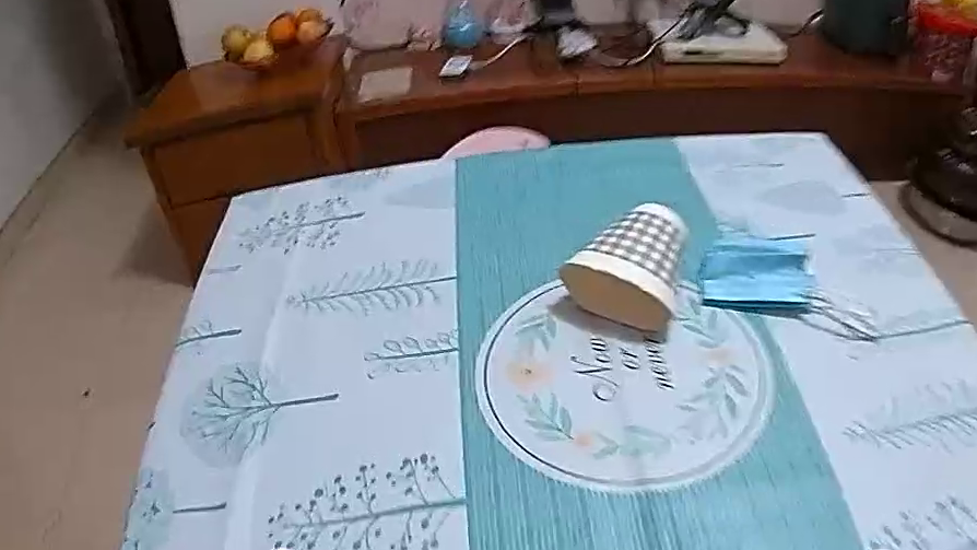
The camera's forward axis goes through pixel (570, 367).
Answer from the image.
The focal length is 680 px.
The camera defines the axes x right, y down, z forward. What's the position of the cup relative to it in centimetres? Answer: (3.7, -7.7, 46.6)
